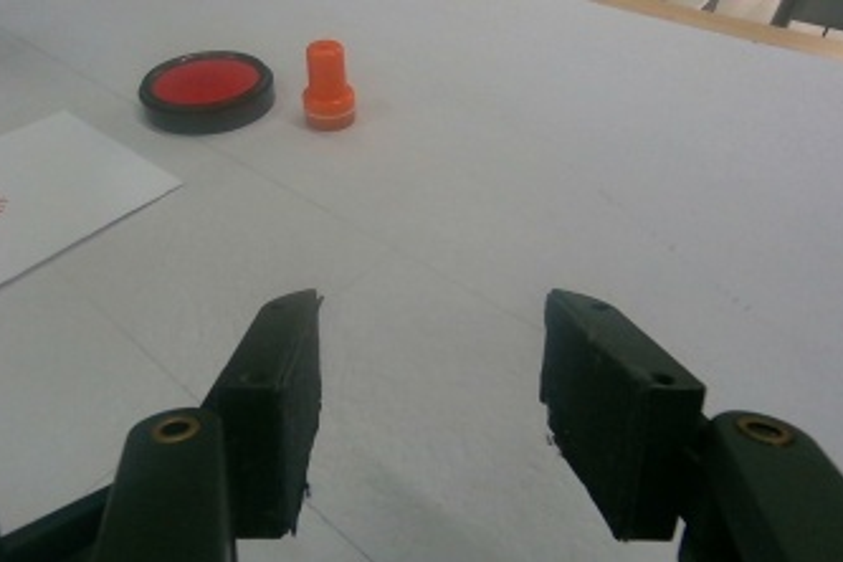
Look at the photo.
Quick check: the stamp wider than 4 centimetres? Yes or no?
no
